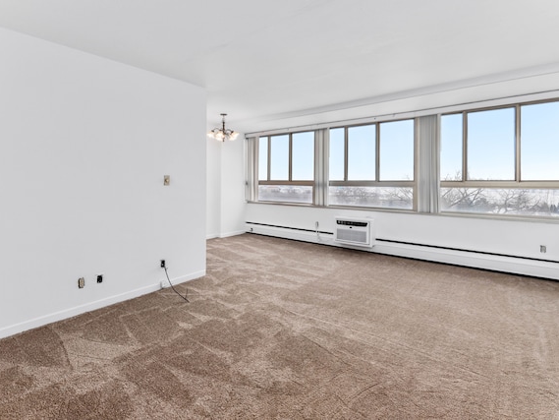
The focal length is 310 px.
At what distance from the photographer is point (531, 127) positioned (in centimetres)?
481

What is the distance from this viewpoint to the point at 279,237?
7709 mm

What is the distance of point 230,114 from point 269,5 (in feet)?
12.8

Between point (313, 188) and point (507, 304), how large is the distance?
435cm

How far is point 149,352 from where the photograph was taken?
2.46m

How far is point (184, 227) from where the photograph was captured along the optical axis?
165 inches

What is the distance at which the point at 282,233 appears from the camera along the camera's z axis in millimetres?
7648

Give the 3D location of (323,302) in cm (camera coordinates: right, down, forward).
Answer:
(51, 107, 360)

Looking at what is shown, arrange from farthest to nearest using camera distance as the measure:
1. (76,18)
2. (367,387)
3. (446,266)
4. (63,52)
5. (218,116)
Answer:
1. (218,116)
2. (446,266)
3. (63,52)
4. (76,18)
5. (367,387)

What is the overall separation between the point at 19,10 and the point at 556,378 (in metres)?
4.80

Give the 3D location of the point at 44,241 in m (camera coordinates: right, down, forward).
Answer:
(-2.24, 0.30, 2.90)

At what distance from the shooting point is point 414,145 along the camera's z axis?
19.2 feet

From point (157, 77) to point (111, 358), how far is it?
3.11m

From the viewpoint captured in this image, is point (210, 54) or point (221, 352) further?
point (210, 54)

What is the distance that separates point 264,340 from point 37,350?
6.04 ft

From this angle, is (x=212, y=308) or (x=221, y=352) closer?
(x=221, y=352)

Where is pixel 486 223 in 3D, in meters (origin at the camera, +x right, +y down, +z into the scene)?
(3.31, 0.22, 5.03)

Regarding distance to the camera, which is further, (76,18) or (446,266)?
(446,266)

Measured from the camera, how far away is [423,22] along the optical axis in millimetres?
2684

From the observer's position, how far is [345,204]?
686 centimetres

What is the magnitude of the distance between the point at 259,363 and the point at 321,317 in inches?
40.7

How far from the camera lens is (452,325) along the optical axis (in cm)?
307

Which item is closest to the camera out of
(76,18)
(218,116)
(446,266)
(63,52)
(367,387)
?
(367,387)
